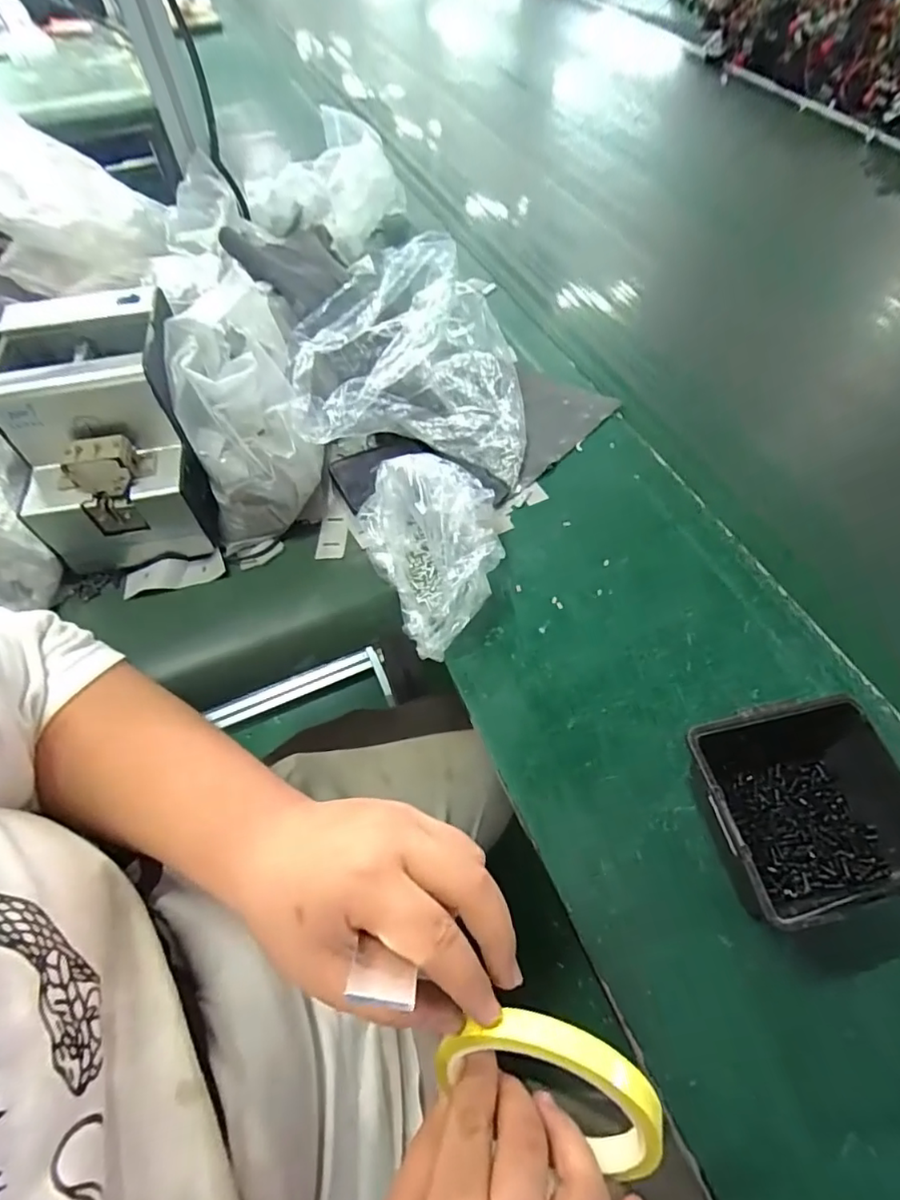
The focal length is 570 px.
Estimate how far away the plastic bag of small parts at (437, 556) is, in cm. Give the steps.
Endpoints: (428, 452), (428, 659)
Actual size ≈ 17.1 cm
Size in the image = 659 − 452 = 207 px
Distance = focal length × actual size ÷ size in the image = 570 × 17.1 ÷ 207 = 47.1 cm
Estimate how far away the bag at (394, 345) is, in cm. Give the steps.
Endpoints: (355, 264), (512, 489)
Actual size ≈ 26.3 cm
Size in the image = √((512 − 355)² + (489 − 264)²) = 274 px
Distance = focal length × actual size ÷ size in the image = 570 × 26.3 ÷ 274 = 54.7 cm
